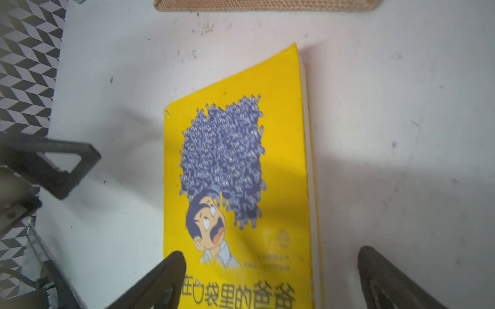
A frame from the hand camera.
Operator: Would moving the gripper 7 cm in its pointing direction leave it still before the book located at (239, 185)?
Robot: No
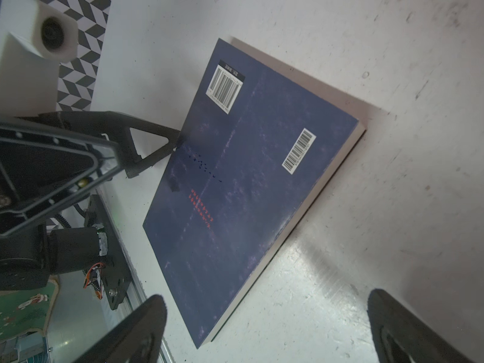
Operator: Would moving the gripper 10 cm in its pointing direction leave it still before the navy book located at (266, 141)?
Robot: No
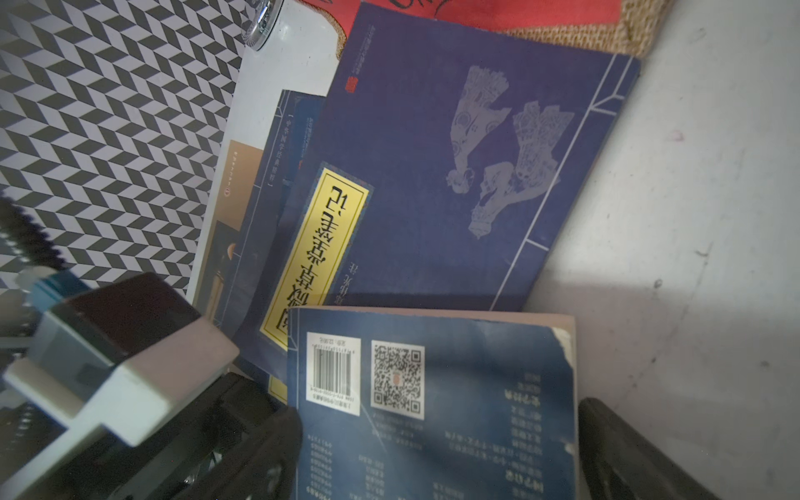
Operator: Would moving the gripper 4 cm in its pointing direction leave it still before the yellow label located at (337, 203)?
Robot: Yes
